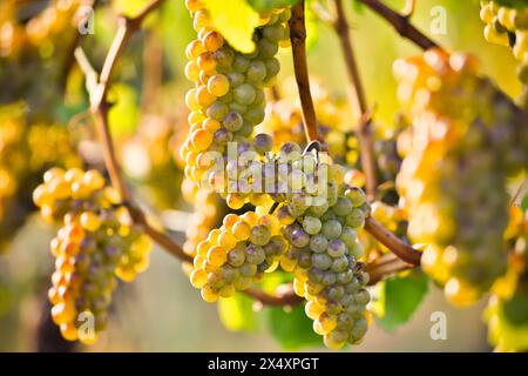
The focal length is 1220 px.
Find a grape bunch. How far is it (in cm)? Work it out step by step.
Position in the image: (324, 243)
Opposite edges: (296, 145), (345, 342)
Apparent size = √((345 − 296)² + (342 − 145)²) = 203 px
True size ≈ 13.8 cm
Distance from the camera = focal length × true size / apparent size = 1220 × 13.8 / 203 = 82.9 cm
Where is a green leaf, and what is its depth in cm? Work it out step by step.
Position in the image: (399, 300)
Opposite edges: (378, 324), (421, 273)
Apparent size = √((421 − 378)² + (324 − 273)²) = 67 px
True size ≈ 6.1 cm
Distance from the camera = focal length × true size / apparent size = 1220 × 6.1 / 67 = 111.1 cm
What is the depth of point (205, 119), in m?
0.849
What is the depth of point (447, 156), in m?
0.713
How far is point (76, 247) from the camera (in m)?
0.993
